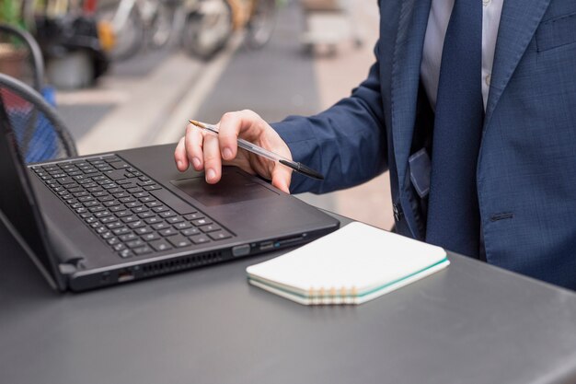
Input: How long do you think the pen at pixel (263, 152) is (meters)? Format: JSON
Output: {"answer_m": 0.138}
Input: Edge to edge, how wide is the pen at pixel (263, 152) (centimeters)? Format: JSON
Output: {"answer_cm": 0.7}
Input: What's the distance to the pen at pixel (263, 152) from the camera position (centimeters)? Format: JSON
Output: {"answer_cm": 119.3}
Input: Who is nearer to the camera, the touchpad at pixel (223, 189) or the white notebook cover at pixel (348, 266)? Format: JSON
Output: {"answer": "white notebook cover"}
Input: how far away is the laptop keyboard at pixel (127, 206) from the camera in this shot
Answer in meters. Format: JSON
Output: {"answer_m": 1.100}
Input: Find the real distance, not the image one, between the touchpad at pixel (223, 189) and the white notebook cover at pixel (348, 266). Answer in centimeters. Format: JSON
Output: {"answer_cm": 20.5}
